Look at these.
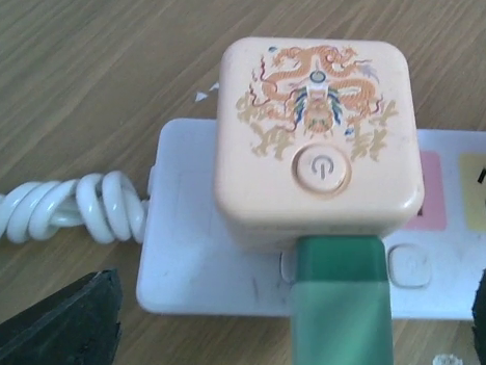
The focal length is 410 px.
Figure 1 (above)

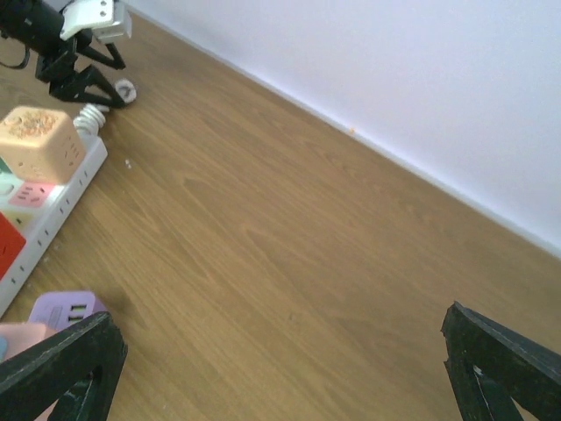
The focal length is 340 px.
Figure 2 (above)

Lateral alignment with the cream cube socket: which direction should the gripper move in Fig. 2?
left
